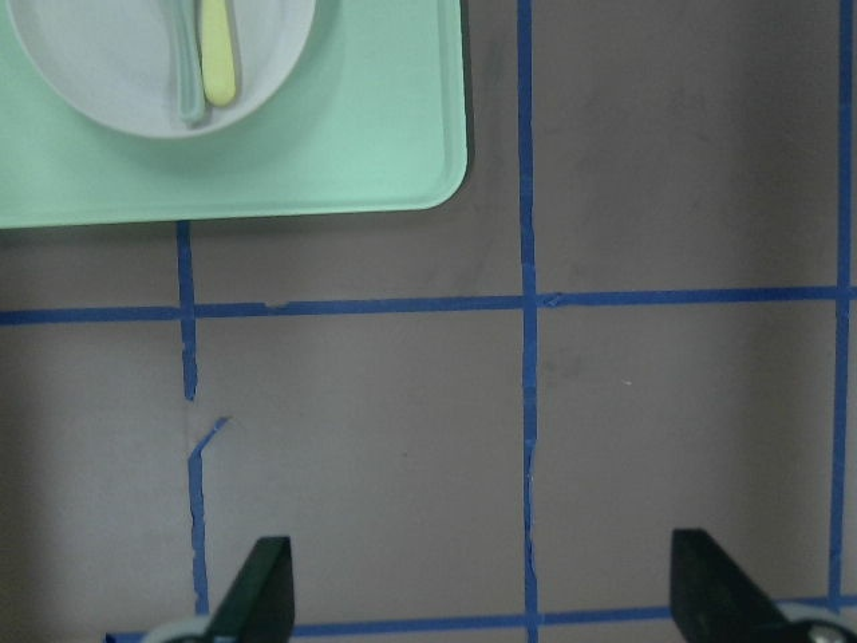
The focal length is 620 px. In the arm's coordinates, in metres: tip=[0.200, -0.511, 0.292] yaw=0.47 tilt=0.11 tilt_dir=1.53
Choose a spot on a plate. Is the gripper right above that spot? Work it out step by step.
Plate: at (102, 52)
Going straight down, the gripper lands at: (429, 400)
Gap right in the picture ≈ -0.218 m
Gap up in the picture ≈ 0.246 m
Picture right, in the arm's axes = (cos(yaw), sin(yaw)) = (cos(0.47), sin(0.47)) = (0.892, 0.453)
Picture up, in the arm's axes = (-sin(yaw), cos(yaw)) = (-0.453, 0.892)
Move = gap right * picture right + gap up * picture up = -0.218 * (0.892, 0.453) + 0.246 * (-0.453, 0.892) = (-0.306, 0.121) m
Target = tip + move = (0.200, -0.511) + (-0.306, 0.121) = (-0.106, -0.390) m
Distance to move = sqrt((-0.306)^2 + 0.121^2) = 0.329 m
Lined up (within 0.02 m)? 0.329 >= 0.02, so no
